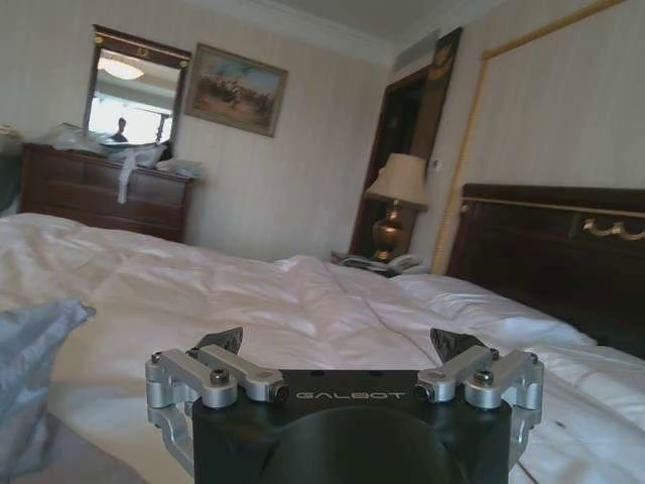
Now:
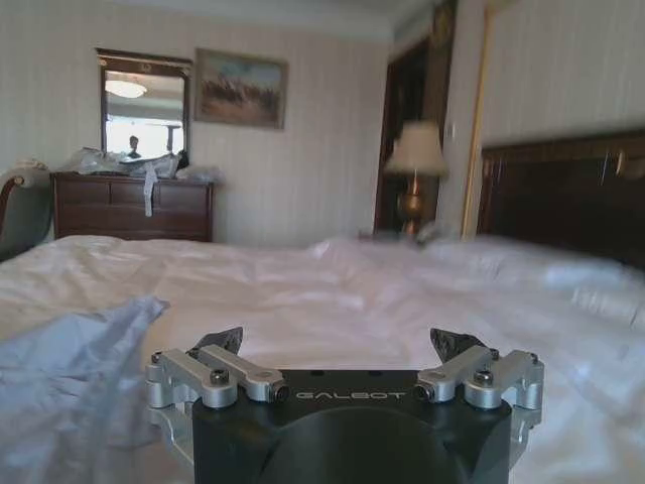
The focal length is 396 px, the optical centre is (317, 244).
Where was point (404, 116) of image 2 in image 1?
[394, 143]
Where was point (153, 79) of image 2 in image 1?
[149, 65]
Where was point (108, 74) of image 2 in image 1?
[103, 52]
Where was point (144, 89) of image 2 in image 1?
[139, 73]
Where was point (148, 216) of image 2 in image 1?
[120, 202]
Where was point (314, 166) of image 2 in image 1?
[299, 179]
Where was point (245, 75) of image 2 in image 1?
[243, 77]
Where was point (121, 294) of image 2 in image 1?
[61, 287]
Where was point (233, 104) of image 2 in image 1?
[226, 103]
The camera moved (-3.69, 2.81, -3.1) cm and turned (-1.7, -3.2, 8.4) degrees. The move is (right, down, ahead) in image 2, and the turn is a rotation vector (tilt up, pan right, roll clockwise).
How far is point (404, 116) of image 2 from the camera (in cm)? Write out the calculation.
Same point in image 1: (394, 143)
Lens distortion: small
Without the rotation = (394, 143) rotated by (1.7, 3.2, -8.4) degrees = (401, 117)
Parallax in x = 401 - 404 = -3 px, too small to triangulate
Depth ≈ 376.4 cm
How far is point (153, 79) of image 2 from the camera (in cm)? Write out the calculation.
Same point in image 1: (149, 65)
Lens distortion: small
Without the rotation = (149, 65) rotated by (1.7, 3.2, -8.4) degrees = (148, 80)
Parallax in x = 148 - 153 = -5 px, too small to triangulate
Depth ≈ 335.8 cm
